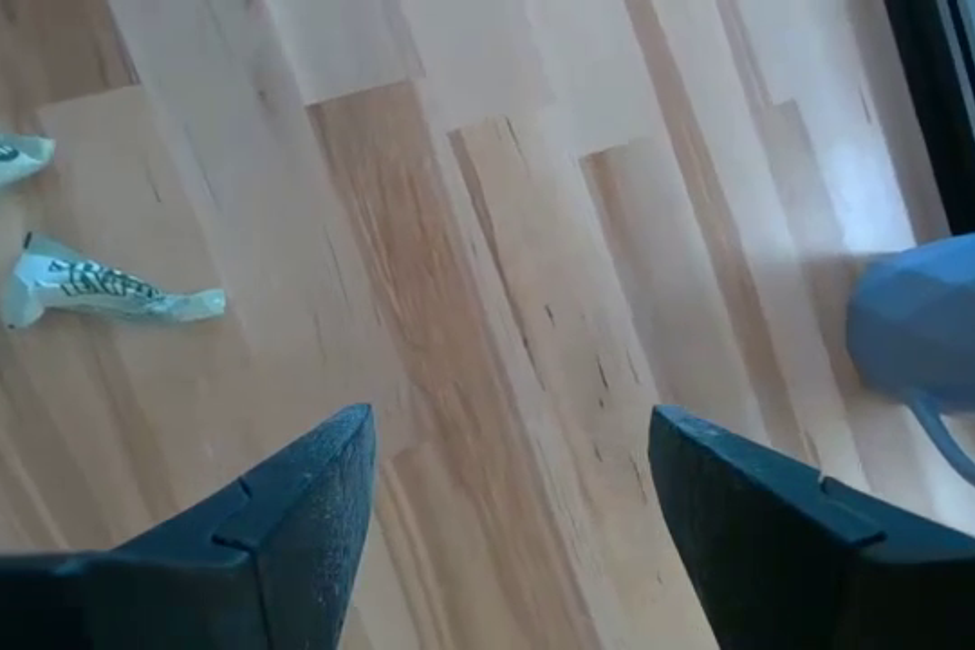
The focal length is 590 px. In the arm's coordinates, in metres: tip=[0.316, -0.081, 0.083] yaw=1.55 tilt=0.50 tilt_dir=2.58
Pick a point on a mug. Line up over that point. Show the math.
Mug: at (943, 297)
Going straight down, the gripper lands at: (415, 399)
Gap right in the picture ≈ 0.196 m
Gap up in the picture ≈ 0.038 m
Picture right, in the arm's axes = (cos(yaw), sin(yaw)) = (cos(1.55), sin(1.55)) = (0.021, 1.000)
Picture up, in the arm's axes = (-sin(yaw), cos(yaw)) = (-1.000, 0.021)
Move = gap right * picture right + gap up * picture up = 0.196 * (0.021, 1.000) + 0.038 * (-1.000, 0.021) = (-0.034, 0.197) m
Target = tip + move = (0.316, -0.081) + (-0.034, 0.197) = (0.282, 0.116) m
Distance to move = sqrt((-0.034)^2 + 0.197^2) = 0.200 m
Lined up to begin with (within 0.02 m)? 0.200 >= 0.02, so no
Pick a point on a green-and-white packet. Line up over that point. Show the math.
Green-and-white packet: at (60, 280)
Going straight down, the gripper lands at: (415, 399)
Gap right in the picture ≈ -0.101 m
Gap up in the picture ≈ 0.034 m
Picture right, in the arm's axes = (cos(yaw), sin(yaw)) = (cos(1.55), sin(1.55)) = (0.021, 1.000)
Picture up, in the arm's axes = (-sin(yaw), cos(yaw)) = (-1.000, 0.021)
Move = gap right * picture right + gap up * picture up = -0.101 * (0.021, 1.000) + 0.034 * (-1.000, 0.021) = (-0.036, -0.100) m
Target = tip + move = (0.316, -0.081) + (-0.036, -0.100) = (0.280, -0.181) m
Distance to move = sqrt((-0.036)^2 + (-0.100)^2) = 0.106 m
Lined up to begin with (within 0.02 m)? 0.106 >= 0.02, so no
